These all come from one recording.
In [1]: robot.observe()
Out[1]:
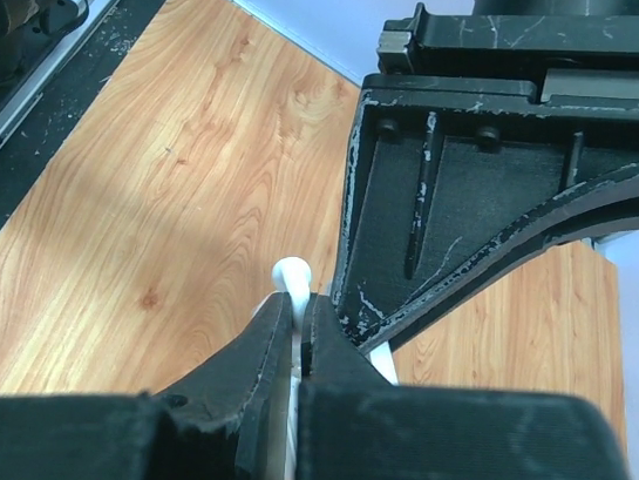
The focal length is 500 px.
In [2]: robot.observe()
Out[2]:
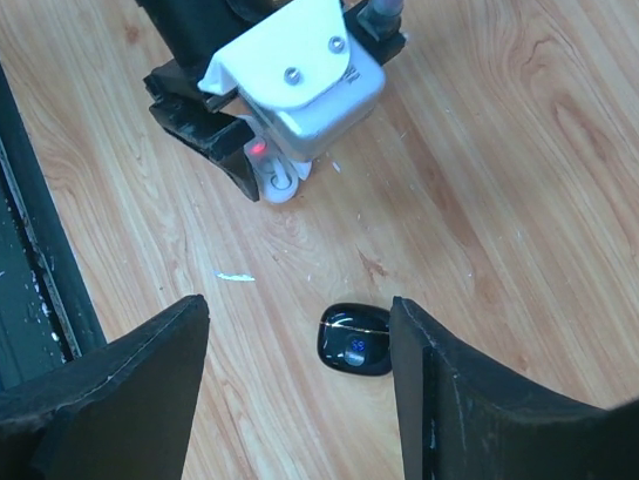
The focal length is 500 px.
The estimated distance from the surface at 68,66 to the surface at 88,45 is 2.4 cm.
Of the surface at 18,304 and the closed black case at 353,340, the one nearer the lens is the closed black case at 353,340.
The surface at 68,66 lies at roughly 40.5 cm from the camera.
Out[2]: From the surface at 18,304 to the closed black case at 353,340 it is 27.1 cm.
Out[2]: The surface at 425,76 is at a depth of 34.8 cm.
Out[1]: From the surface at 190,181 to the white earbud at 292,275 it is 31.8 cm.
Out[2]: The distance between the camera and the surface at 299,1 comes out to 17.5 cm.
